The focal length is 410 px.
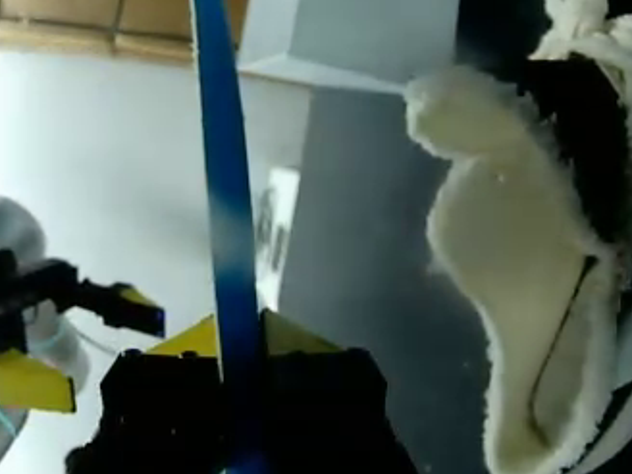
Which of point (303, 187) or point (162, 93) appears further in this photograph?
point (162, 93)

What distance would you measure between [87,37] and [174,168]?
0.585 meters

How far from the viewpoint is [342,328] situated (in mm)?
476

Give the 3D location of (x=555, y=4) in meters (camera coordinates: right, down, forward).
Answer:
(0.104, -0.087, 0.127)

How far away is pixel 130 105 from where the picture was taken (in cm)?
132.7

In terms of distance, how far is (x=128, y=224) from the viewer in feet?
4.698

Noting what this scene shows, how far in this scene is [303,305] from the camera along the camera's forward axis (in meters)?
0.612

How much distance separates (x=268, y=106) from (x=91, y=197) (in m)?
0.764

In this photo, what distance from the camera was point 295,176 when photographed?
4.069ft

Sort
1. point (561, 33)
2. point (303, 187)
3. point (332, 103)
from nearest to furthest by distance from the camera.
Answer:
point (561, 33)
point (332, 103)
point (303, 187)

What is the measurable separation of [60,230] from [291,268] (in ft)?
3.761

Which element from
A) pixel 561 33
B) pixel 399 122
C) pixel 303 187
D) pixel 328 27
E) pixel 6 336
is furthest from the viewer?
pixel 303 187

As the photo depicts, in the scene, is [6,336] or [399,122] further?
[399,122]

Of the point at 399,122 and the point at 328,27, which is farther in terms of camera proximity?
the point at 399,122

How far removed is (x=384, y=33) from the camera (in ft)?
0.940

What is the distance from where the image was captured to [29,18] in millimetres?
1039

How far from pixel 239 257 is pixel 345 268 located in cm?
40.8

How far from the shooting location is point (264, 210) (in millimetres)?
1522

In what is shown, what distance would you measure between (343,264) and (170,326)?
4.285ft

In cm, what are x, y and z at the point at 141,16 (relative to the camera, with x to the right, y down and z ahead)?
(-58.3, -74.7, 115.3)

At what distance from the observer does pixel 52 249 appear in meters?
1.365

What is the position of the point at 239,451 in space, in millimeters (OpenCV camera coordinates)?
(-15, 50, 83)

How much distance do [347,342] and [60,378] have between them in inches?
13.72
